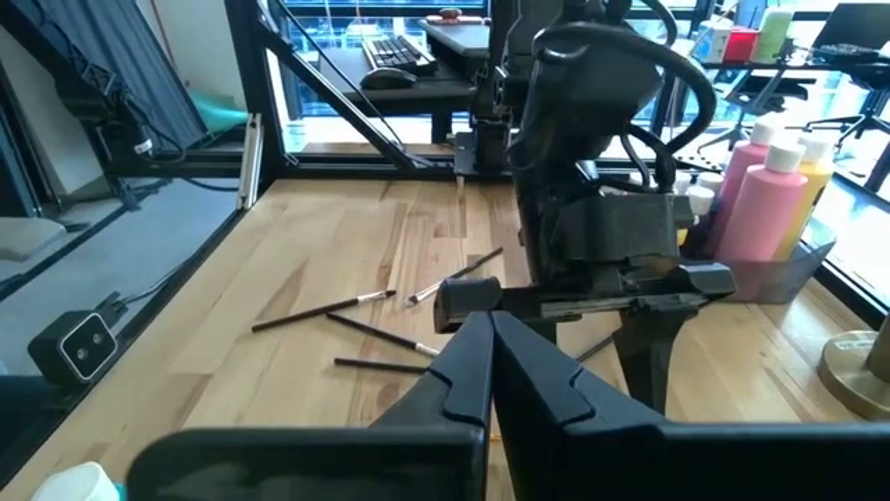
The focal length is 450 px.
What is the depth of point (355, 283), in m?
0.504
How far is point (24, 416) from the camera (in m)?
0.348
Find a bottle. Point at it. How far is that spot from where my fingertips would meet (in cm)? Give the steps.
Where the fingertips would meet: at (497, 327), depth ≈ 10.9 cm
Bottle: at (773, 183), depth ≈ 42.2 cm
Ahead = object depth - fingertip depth = 42.2 - 10.9 = 31.3 cm
Right of the fingertips ≈ 29.1 cm
Down from the fingertips ≈ -8.2 cm
Distance = √(ahead² + right² + down²) = √(31.3² + 29.1² + (-8.2)²) = 43.5 cm
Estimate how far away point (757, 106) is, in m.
2.786
